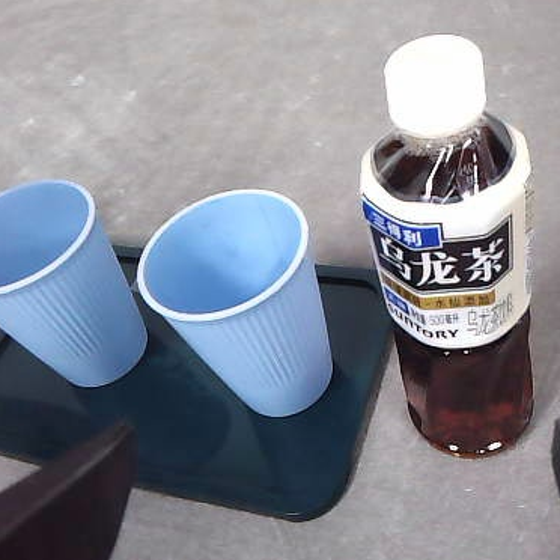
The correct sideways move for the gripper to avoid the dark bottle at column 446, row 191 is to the left.
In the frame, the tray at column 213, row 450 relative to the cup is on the right.
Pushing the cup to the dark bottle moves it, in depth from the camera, closer
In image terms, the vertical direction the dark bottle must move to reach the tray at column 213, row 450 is down.
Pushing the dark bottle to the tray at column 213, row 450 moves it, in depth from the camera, farther
